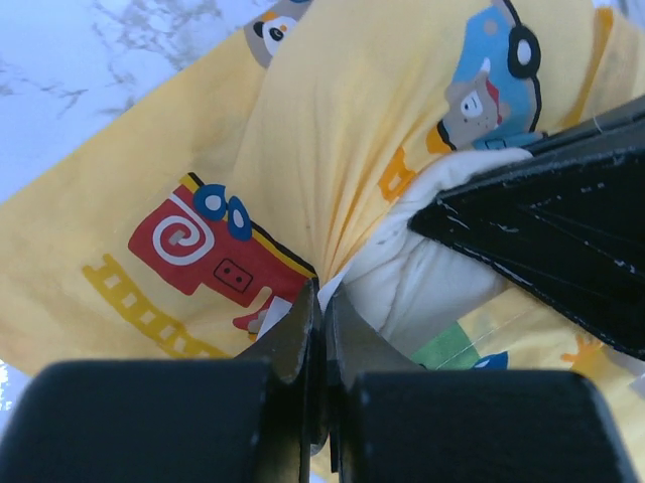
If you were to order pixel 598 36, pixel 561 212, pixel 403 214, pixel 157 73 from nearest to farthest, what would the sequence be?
1. pixel 561 212
2. pixel 403 214
3. pixel 598 36
4. pixel 157 73

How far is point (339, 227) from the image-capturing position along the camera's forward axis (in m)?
0.129

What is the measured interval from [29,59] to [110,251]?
0.082 meters

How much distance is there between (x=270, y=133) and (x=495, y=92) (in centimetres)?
8.4

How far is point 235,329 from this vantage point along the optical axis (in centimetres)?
16.6

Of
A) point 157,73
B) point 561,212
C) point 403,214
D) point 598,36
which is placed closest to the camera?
point 561,212

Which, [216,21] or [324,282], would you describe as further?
[216,21]

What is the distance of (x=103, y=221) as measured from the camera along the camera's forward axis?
0.163 metres

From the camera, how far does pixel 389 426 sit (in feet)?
0.106

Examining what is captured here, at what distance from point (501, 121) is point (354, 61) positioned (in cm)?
5.8

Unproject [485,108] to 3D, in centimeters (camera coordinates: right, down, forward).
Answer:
(5.6, -4.8, 14.1)

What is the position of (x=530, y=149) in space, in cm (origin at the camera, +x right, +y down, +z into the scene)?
(6.3, -2.9, 12.2)

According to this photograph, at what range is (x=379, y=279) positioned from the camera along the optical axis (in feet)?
0.456

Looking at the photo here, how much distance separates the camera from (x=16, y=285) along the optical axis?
0.147m

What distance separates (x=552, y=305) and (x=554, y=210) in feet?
0.106

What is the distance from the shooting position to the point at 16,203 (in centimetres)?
15.1

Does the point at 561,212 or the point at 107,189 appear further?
the point at 107,189

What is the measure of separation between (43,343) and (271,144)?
4.52 inches

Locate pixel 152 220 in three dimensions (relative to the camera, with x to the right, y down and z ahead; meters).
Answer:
(-0.075, -0.010, 0.168)

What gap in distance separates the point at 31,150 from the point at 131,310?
7.5 centimetres

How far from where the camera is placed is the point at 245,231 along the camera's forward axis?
0.555 feet

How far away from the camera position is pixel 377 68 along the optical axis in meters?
0.137

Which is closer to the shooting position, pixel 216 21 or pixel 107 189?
pixel 107 189
